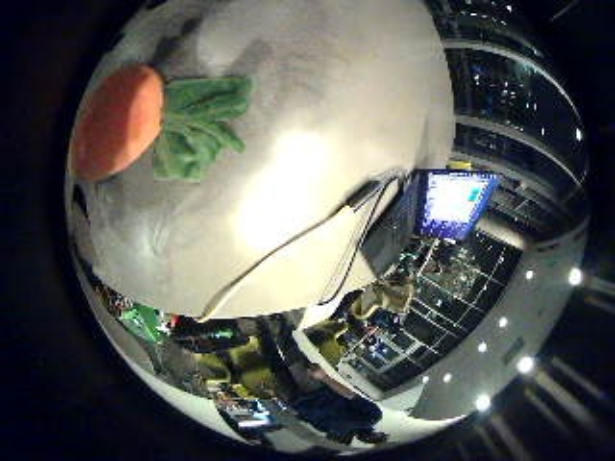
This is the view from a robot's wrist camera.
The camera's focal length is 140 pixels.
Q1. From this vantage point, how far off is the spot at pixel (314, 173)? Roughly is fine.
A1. The z-distance from the camera to the spot at pixel (314, 173) is 0.16 metres.

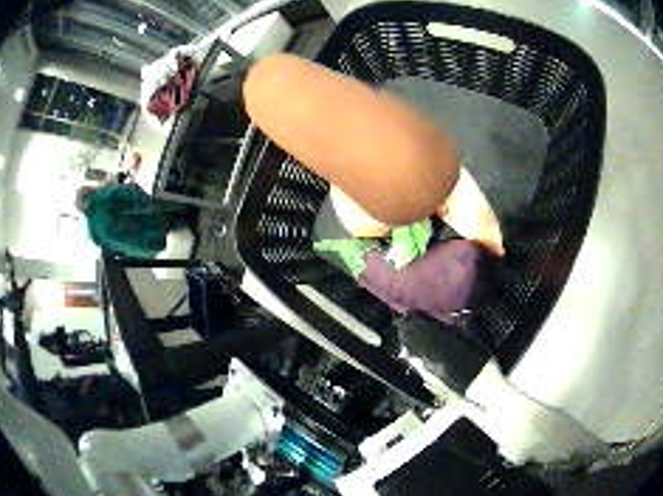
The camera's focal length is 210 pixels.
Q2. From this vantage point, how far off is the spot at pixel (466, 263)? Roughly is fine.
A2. The z-distance from the camera to the spot at pixel (466, 263) is 0.18 metres.

